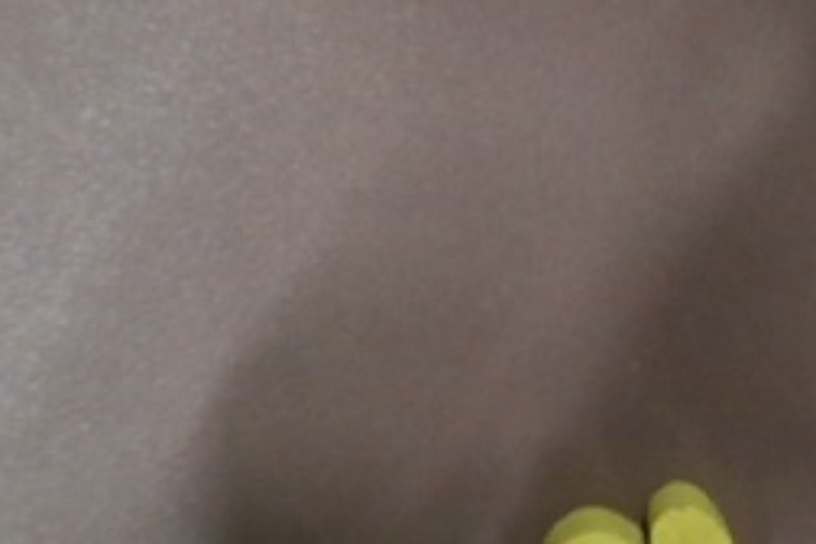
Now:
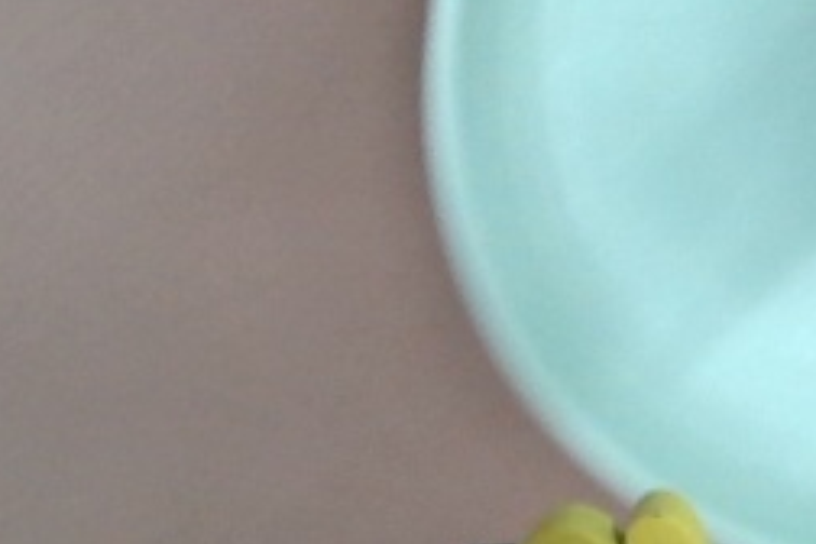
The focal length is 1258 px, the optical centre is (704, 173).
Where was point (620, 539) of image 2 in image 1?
moved
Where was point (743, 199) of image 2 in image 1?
out of view
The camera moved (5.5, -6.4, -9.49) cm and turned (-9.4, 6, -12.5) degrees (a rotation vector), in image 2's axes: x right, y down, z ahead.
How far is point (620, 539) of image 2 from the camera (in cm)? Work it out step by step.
Match in image 1: it moved, so can't triangulate
Estimated depth ≈ 14.9 cm
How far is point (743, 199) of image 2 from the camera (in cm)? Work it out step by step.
Match in image 1: out of view, so can't triangulate
Estimated depth ≈ 23.3 cm
